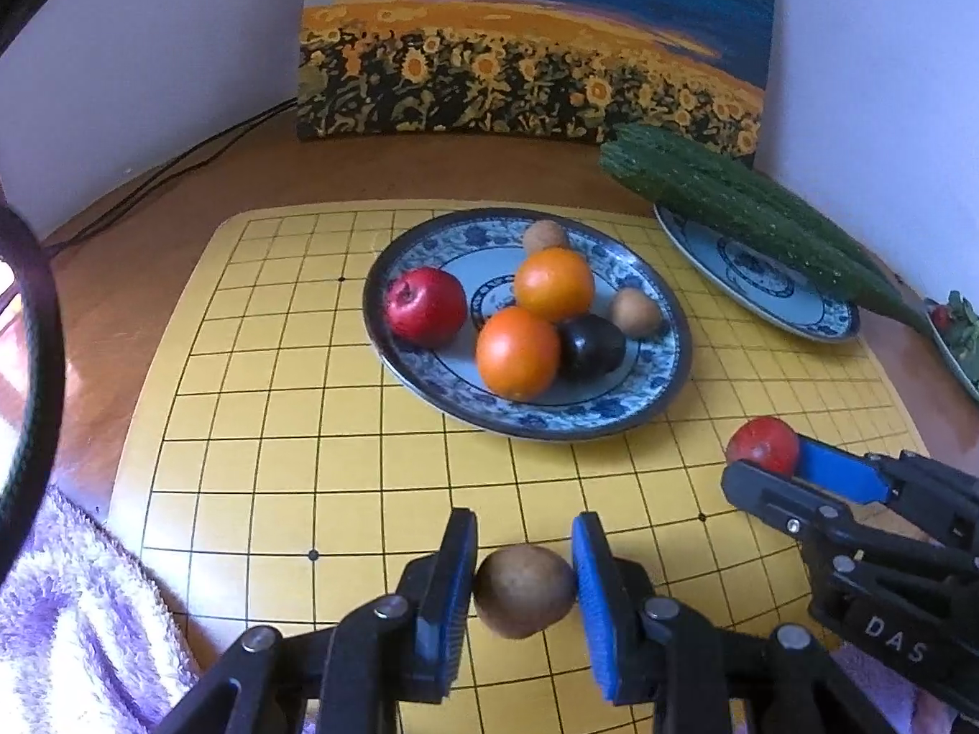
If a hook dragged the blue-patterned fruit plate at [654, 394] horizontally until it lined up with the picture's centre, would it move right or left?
left
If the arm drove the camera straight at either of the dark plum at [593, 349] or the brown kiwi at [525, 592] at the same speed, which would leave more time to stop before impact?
the dark plum
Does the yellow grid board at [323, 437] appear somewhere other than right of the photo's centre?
yes
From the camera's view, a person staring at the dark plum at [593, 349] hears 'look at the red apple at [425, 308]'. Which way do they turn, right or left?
left
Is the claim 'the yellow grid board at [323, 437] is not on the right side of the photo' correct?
yes
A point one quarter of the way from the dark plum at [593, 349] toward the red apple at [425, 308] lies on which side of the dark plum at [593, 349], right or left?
left
